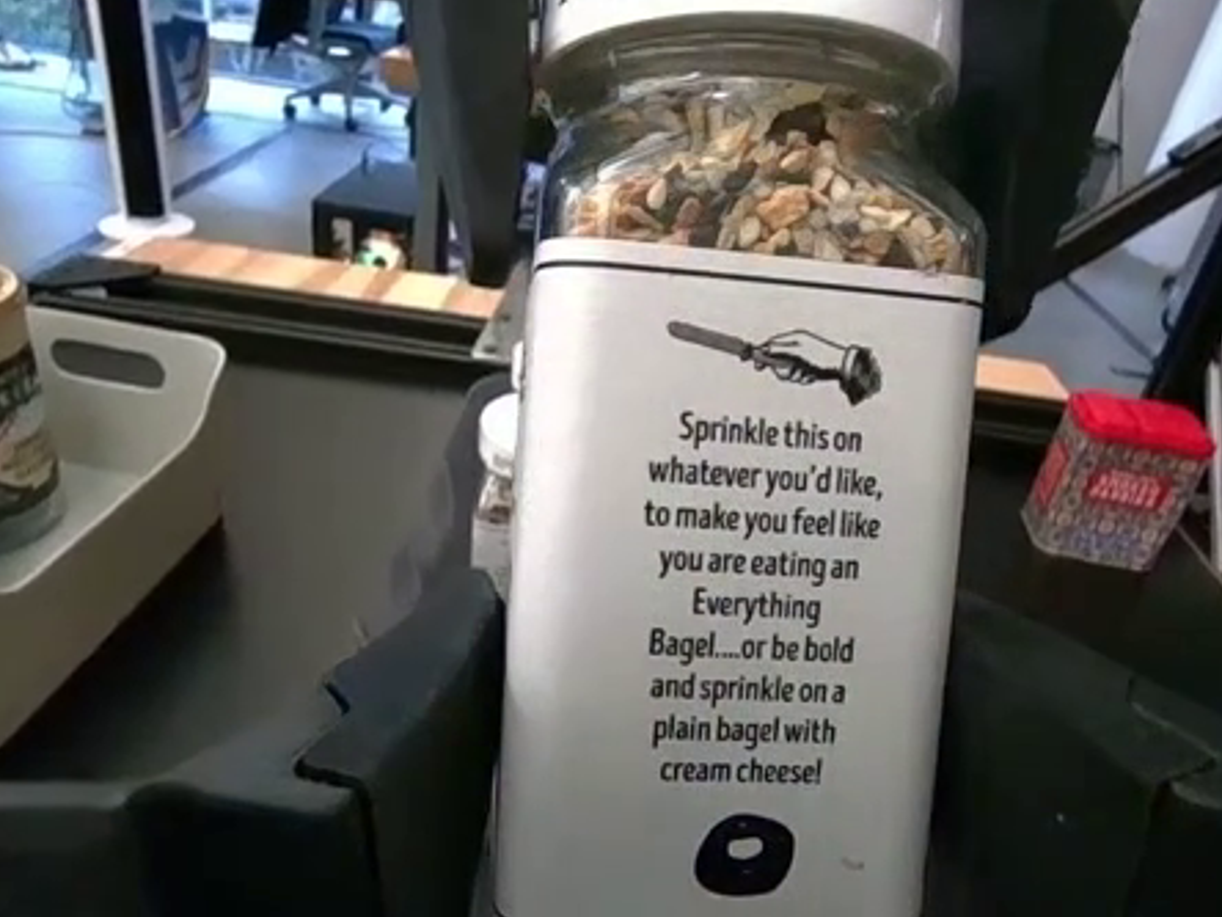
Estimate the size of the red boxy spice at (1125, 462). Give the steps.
Physical size ~ 9.0 cm
Endpoints: (1084, 561), (1150, 404)
Size in pixels = sqrt((1150 - 1084)**2 + (561 - 404)**2) = 170 px
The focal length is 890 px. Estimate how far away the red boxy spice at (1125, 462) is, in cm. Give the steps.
Depth = focal length * physical size / size in pixels = 890 * 9.0 / 170 = 47.1 cm
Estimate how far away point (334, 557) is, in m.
0.414
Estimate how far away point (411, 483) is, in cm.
47.2
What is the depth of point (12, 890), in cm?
3.5
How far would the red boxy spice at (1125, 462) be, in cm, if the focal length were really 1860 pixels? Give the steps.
Depth = focal length * physical size / size in pixels = 1860 * 9.0 / 170 = 98.5 cm
